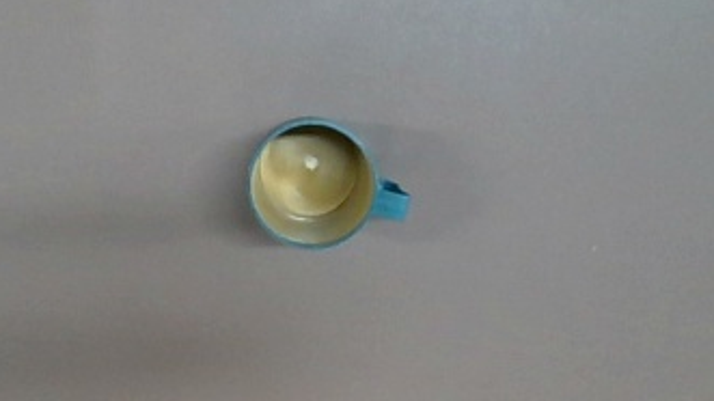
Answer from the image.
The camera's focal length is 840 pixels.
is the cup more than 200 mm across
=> no
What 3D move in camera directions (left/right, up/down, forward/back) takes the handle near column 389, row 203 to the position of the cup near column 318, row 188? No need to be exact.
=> left by 50 mm, up by 12 mm and forward by 16 mm
